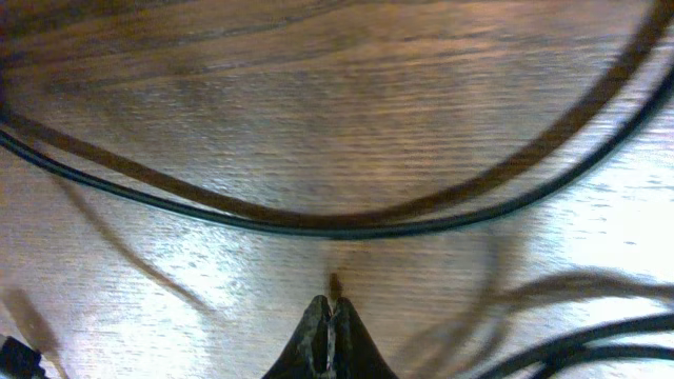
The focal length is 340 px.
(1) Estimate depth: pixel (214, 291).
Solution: 4.3 inches
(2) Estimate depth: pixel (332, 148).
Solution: 3.1 inches
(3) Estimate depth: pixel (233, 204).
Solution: 3.6 inches
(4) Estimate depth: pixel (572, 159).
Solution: 2.7 inches
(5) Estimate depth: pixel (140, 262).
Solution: 4.3 inches
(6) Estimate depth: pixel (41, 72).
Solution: 3.3 inches
